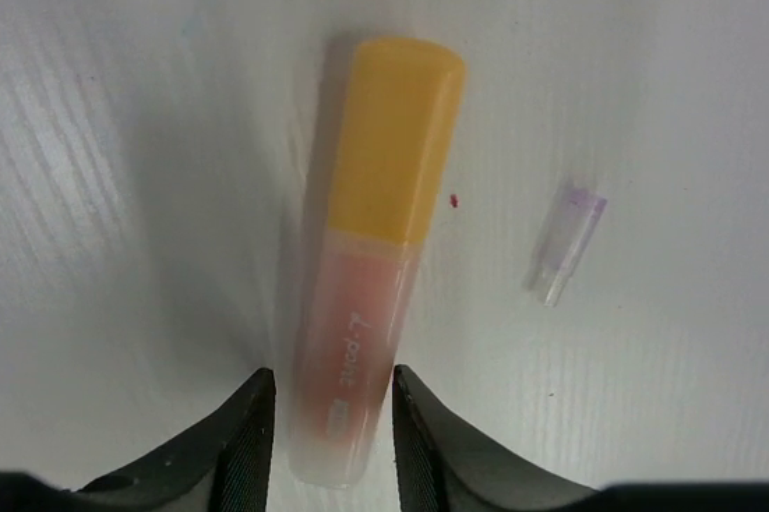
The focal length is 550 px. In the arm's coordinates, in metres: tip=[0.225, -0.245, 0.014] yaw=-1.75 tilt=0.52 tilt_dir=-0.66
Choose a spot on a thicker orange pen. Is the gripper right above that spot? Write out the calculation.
Thicker orange pen: at (404, 92)
Going straight down, the gripper lands at: (329, 376)
Error right in the image ≈ 0.014 m
Error up in the image ≈ 0.072 m
Image right, in the arm's axes = (cos(yaw), sin(yaw)) = (cos(-1.75), sin(-1.75)) = (-0.178, -0.984)
Image up, in the arm's axes = (-sin(yaw), cos(yaw)) = (0.984, -0.178)
Move = error right × image right + error up × image up = 0.014 × (-0.178, -0.984) + 0.072 × (0.984, -0.178) = (0.068, -0.027) m
Target = tip + move = (0.225, -0.245) + (0.068, -0.027) = (0.293, -0.272) m
Distance to move = √(0.068² + (-0.027)²) = 0.073 m
Lined up (within 0.02 m)? 0.073 ≥ 0.02, so no
